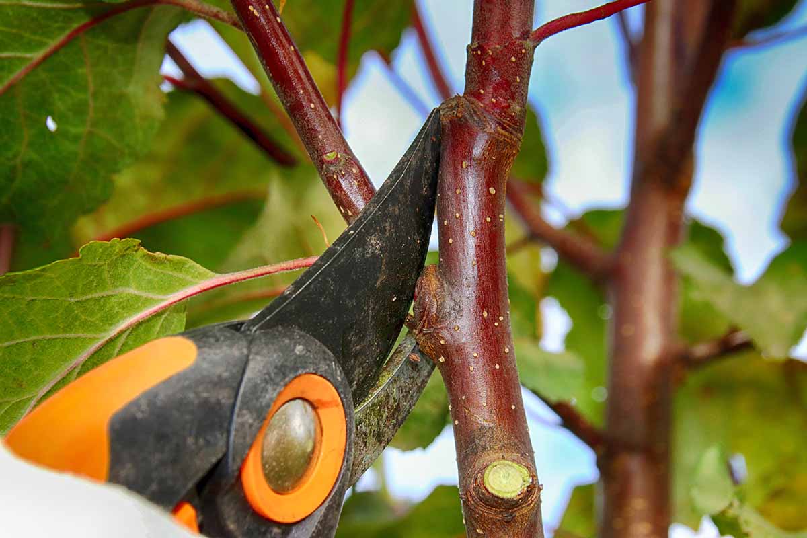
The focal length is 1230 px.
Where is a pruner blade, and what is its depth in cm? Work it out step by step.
Position in the image: (368, 271)
Opposite edges: (329, 348), (438, 111)
Apparent size = √((438 - 329)² + (348 - 111)²) = 261 px
Actual size ≈ 5.5 cm
Distance = focal length × actual size / apparent size = 1230 × 5.5 / 261 = 25.9 cm
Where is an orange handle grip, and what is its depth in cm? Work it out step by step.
Position in the image: (93, 411)
Opposite edges: (29, 460), (190, 341)
Apparent size = √((190 - 29)² + (460 - 341)²) = 200 px
Actual size ≈ 3.8 cm
Distance = focal length × actual size / apparent size = 1230 × 3.8 / 200 = 23.4 cm
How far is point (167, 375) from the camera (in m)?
0.236
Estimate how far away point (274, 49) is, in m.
0.275
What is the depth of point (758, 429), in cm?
46.3
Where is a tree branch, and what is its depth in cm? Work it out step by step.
Position in the image: (226, 107)
Opposite edges: (166, 51), (292, 165)
Apparent size = √((292 - 166)² + (165 - 51)²) = 170 px
Actual size ≈ 5.4 cm
Distance = focal length × actual size / apparent size = 1230 × 5.4 / 170 = 39.1 cm
